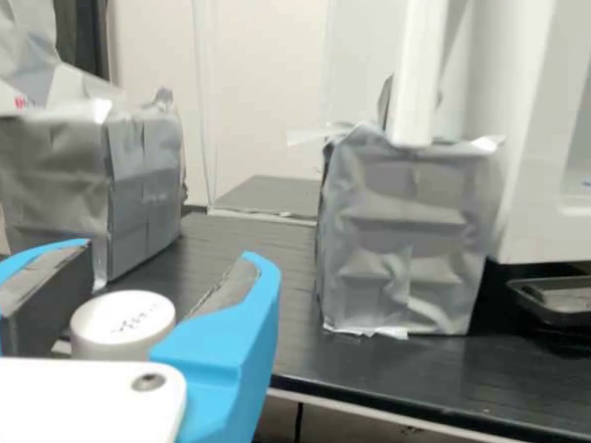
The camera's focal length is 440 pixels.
* **depth at point 192,29:** 1087 mm.
* **point 581,437 distance from lens:** 190 mm.
* **point 192,224 camera depth:** 450 mm.
